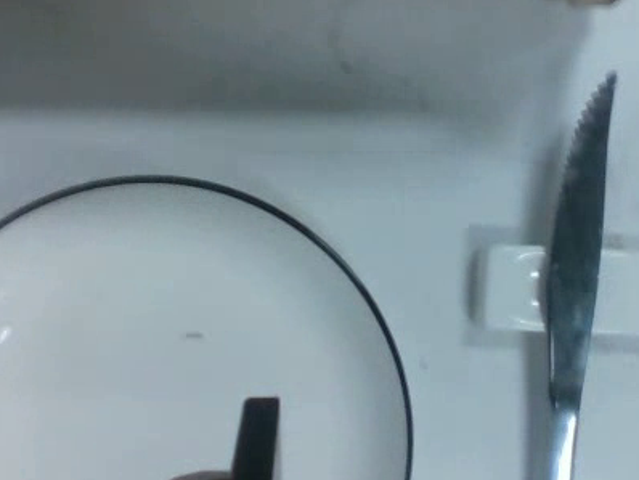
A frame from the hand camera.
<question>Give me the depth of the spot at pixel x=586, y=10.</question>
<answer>approximately 349 mm</answer>
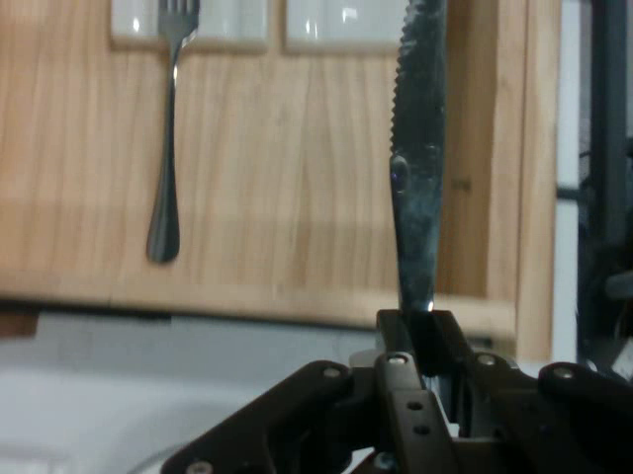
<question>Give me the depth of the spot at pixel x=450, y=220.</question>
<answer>approximately 375 mm</answer>
